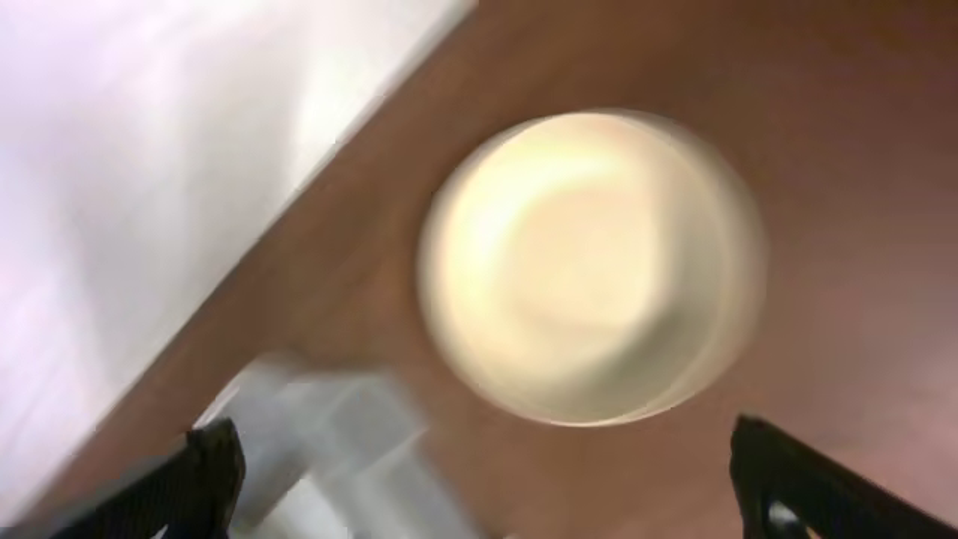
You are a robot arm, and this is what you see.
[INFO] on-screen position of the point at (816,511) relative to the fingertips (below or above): below
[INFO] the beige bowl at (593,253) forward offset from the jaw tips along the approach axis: 25cm
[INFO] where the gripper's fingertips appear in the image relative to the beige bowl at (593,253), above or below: below
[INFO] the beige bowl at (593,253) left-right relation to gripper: right
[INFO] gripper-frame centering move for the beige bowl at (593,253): 8cm to the right and 7cm down
